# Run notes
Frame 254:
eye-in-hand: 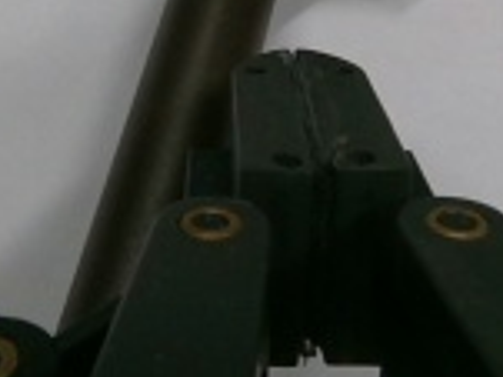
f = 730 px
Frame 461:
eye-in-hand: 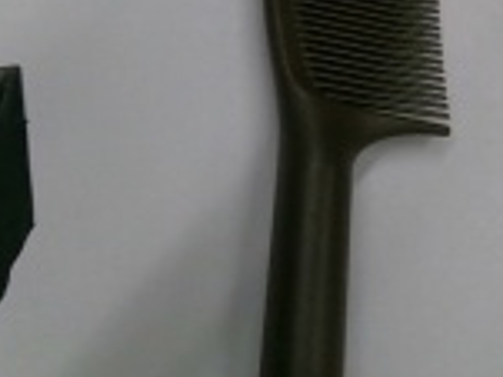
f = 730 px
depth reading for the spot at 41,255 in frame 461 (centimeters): 17.5
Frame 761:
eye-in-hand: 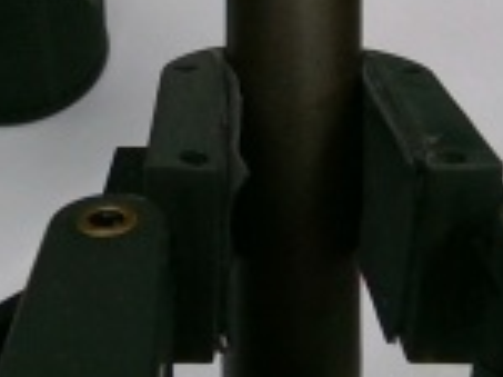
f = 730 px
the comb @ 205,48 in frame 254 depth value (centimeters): 10.8
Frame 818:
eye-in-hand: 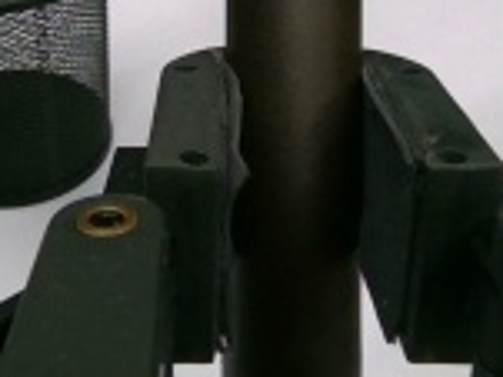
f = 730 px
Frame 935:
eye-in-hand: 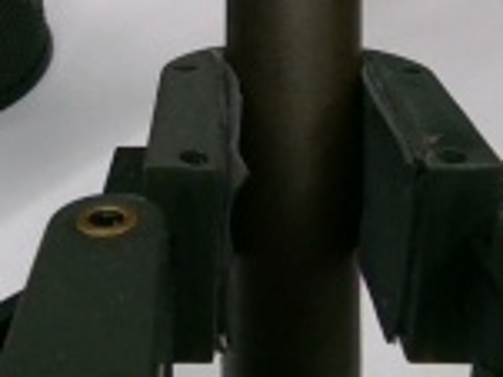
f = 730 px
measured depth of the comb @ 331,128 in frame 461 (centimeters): 17.8
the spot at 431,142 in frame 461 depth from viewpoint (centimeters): 19.5
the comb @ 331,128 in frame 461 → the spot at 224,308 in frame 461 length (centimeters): 5.1
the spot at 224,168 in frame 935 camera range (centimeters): 7.4
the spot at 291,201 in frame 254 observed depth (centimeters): 8.3
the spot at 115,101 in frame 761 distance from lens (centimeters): 29.8
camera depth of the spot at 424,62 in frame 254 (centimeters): 14.3
